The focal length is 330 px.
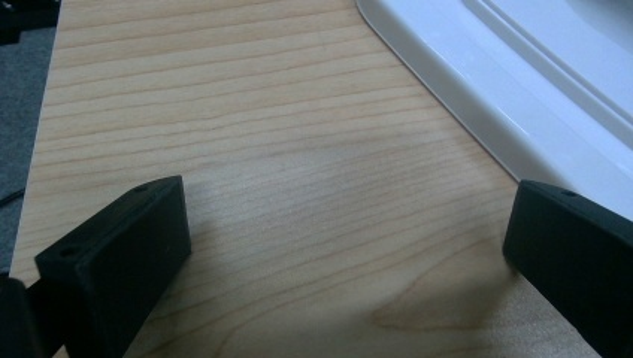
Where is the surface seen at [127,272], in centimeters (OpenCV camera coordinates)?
(-3.7, 1.8, 6.3)

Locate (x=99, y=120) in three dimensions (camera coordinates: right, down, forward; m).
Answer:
(-0.079, -0.022, 0.117)

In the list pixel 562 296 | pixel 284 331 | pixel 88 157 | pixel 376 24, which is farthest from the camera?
pixel 376 24

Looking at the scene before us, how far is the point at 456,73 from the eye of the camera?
0.391 feet

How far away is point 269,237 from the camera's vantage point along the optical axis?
100 millimetres

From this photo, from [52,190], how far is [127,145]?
0.03 meters

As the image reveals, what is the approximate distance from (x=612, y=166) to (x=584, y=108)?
0.03 metres

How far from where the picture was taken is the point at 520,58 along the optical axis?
13.0 centimetres

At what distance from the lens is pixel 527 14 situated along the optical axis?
14.0 cm

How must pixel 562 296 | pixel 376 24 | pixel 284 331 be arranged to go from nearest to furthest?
pixel 562 296, pixel 284 331, pixel 376 24

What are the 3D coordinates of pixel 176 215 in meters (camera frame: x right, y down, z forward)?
(-0.034, 0.009, 0.079)

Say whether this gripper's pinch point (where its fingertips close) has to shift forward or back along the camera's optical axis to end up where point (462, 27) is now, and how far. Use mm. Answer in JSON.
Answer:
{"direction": "forward", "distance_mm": 21}

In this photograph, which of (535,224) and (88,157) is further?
(88,157)

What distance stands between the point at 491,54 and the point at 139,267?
5.54 inches

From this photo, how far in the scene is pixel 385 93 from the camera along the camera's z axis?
0.12 m

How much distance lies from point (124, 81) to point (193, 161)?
4.7 centimetres

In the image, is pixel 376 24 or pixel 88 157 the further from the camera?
pixel 376 24

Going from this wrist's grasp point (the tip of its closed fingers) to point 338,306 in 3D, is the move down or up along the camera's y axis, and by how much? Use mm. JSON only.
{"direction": "down", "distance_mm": 29}

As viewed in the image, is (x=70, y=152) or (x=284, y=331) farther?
(x=70, y=152)

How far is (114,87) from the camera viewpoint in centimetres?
12.3

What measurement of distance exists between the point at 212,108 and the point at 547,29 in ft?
0.47

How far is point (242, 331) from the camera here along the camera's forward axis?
0.09 meters

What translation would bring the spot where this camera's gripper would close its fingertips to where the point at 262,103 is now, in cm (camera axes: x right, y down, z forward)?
(-3.0, -3.6, 0.7)

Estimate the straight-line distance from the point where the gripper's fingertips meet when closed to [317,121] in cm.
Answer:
3.0

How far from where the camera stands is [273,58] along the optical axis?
0.426 ft

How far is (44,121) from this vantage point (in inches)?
4.58

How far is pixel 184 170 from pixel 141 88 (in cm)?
4.1
